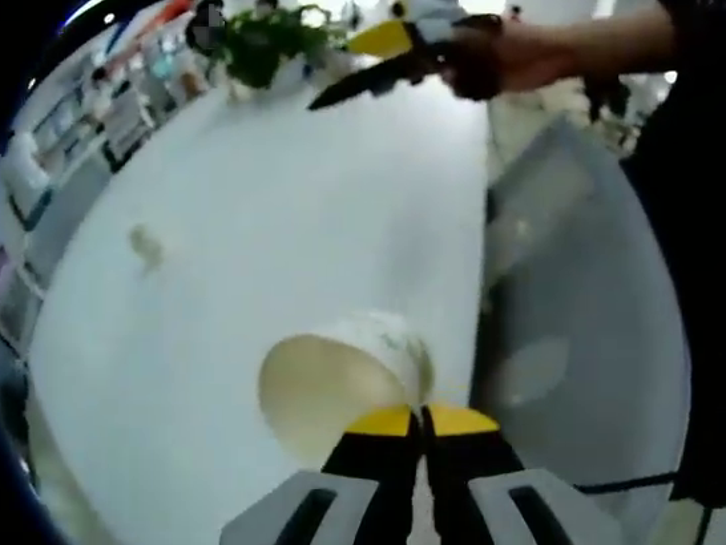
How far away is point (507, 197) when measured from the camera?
1.136 ft

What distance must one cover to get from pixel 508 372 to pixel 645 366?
5.57 inches

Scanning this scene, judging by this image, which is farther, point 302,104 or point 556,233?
point 302,104

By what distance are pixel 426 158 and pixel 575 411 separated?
40.2cm

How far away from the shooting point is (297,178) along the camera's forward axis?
0.428 m

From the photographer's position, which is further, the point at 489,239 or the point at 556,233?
the point at 489,239

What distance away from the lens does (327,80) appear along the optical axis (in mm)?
702

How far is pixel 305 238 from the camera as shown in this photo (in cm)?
35.2

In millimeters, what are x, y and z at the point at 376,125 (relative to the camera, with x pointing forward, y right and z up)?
(502, 17, 287)

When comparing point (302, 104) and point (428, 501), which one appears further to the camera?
point (302, 104)

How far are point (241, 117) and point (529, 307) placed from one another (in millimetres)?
801

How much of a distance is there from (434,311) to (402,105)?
0.498 meters

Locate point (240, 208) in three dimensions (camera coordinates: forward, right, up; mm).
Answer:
(411, -197, 101)

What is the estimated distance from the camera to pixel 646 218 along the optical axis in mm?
140

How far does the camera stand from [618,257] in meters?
0.164

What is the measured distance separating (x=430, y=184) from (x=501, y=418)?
0.315 metres

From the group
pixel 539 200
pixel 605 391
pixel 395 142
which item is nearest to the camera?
pixel 605 391

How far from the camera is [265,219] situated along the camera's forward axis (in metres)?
0.384

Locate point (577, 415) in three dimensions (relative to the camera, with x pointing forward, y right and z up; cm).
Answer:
(13.5, 14.4, -10.0)

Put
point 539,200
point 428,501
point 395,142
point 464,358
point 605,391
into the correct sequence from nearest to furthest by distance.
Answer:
point 605,391 → point 428,501 → point 464,358 → point 539,200 → point 395,142

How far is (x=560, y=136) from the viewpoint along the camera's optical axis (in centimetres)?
25.2

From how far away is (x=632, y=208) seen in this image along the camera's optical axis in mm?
157

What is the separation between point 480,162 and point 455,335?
0.299 m
